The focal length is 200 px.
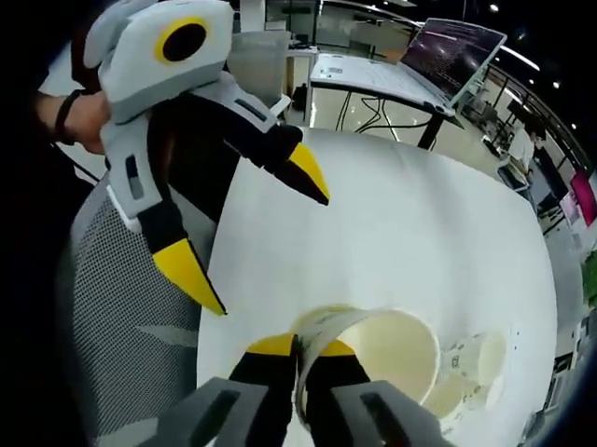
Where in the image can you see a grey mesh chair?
(121, 307)

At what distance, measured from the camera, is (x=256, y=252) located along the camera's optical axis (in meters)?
0.250

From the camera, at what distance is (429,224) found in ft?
0.932

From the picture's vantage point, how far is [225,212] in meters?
0.276

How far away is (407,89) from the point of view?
232mm

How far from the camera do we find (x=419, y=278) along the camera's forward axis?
0.240 m

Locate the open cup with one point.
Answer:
[382,358]

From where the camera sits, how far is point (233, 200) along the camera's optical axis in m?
0.287

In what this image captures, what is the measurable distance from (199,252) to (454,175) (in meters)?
0.576

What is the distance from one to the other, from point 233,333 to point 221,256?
102 mm

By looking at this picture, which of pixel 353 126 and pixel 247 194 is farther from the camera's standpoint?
pixel 353 126

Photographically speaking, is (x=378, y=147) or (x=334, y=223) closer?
(x=334, y=223)

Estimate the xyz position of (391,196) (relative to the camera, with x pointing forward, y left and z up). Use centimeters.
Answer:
(30.4, -15.8, 7.2)

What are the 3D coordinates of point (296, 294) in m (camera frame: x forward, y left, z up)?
(0.227, 0.004, -0.067)

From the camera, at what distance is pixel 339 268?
244mm

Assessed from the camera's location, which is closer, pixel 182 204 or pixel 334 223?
pixel 182 204

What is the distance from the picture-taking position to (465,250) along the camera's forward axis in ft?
0.870

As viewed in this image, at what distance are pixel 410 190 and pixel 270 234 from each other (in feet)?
0.877

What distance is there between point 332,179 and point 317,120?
170.6 cm
